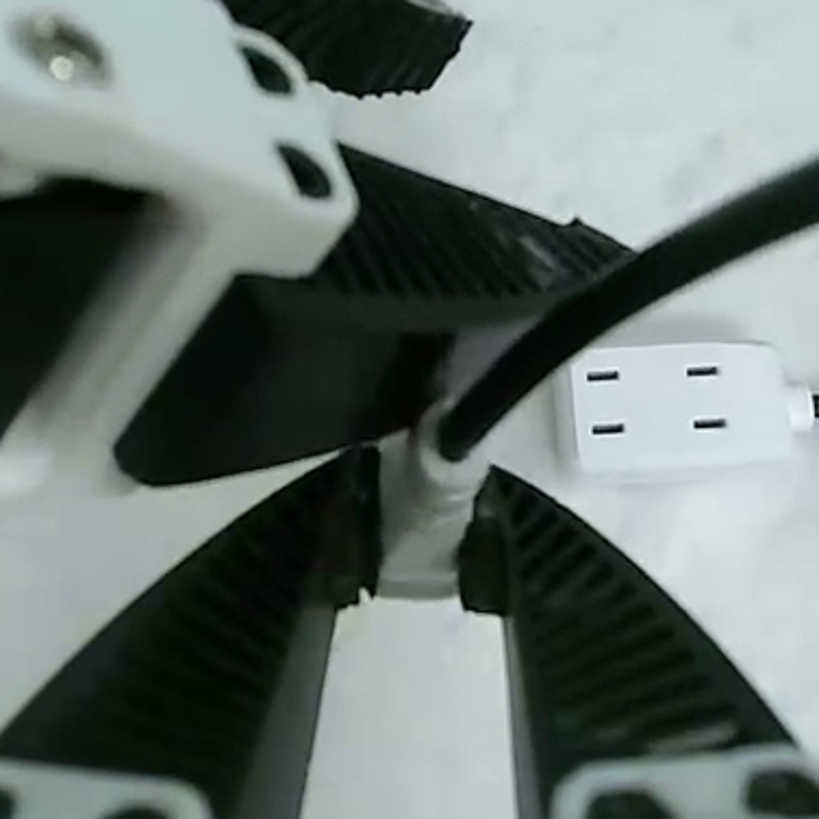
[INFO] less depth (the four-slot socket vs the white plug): The white plug.
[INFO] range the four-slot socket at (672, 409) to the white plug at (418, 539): 4.3 inches.
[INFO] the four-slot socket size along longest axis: 2.3 inches.
